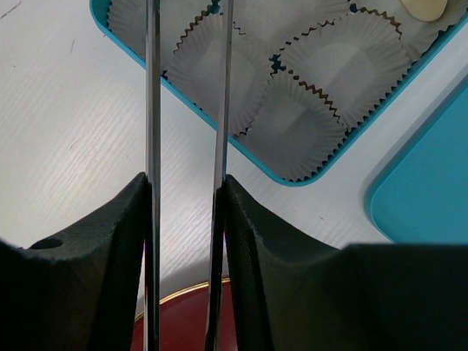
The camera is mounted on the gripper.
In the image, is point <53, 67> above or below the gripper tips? Above.
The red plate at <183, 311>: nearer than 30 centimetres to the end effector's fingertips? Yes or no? Yes.
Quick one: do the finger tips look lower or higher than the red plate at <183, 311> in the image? Higher.
